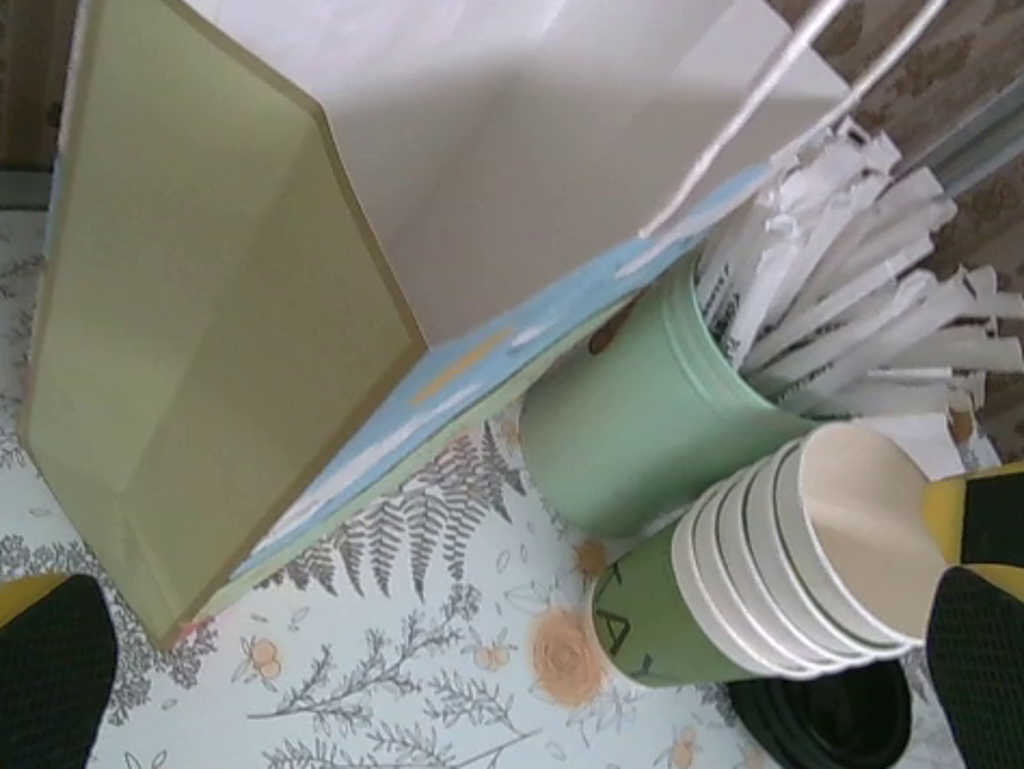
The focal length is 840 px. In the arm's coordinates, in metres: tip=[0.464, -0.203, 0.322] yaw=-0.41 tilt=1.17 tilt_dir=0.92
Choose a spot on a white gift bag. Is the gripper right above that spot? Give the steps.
White gift bag: at (433, 195)
Where the gripper would land: below the image
Gap right in the image ~ 0.064 m
Gap up in the image ~ 0.266 m
Image right, in the arm's axes = (cos(yaw), sin(yaw)) = (cos(-0.41), sin(-0.41)) = (0.917, -0.399)
Image up, in the arm's axes = (-sin(yaw), cos(yaw)) = (0.399, 0.917)
Move = gap right * image right + gap up * image up = 0.064 * (0.917, -0.399) + 0.266 * (0.399, 0.917) = (0.165, 0.218) m
Goal = tip + move = (0.464, -0.203) + (0.165, 0.218) = (0.629, 0.015) m
Length of the move = sqrt(0.165**2 + 0.218**2) = 0.273 m
Lined up (within 0.02 m)? 0.273 >= 0.02, so no
